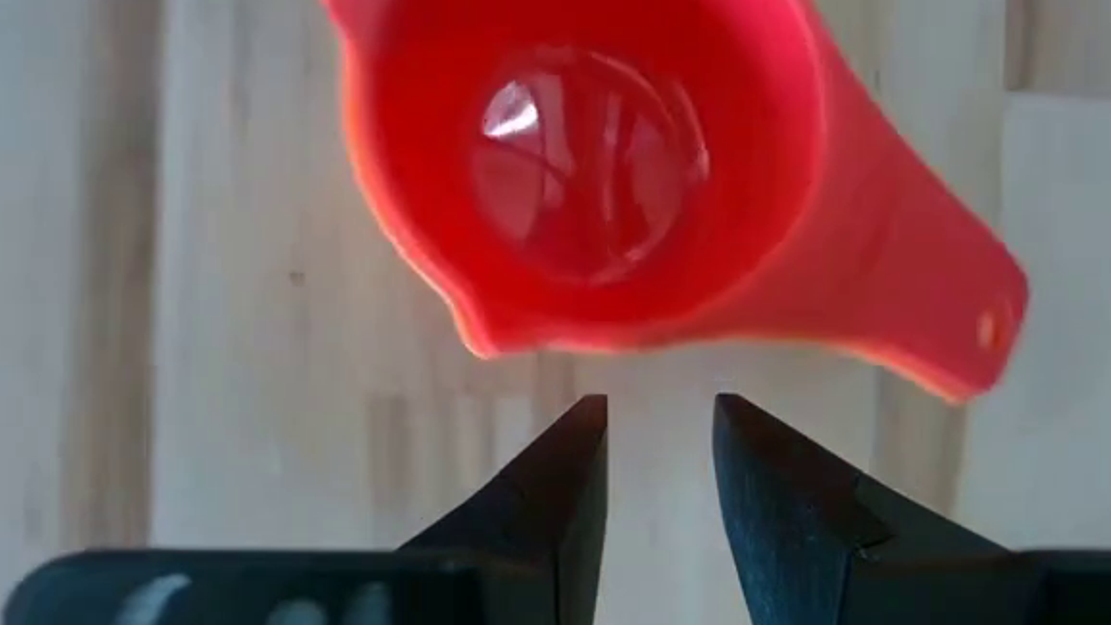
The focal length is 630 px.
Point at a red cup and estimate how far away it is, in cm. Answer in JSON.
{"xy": [648, 185], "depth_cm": 14.9}
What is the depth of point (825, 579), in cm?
6.5
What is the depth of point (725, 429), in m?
0.095
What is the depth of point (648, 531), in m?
0.163
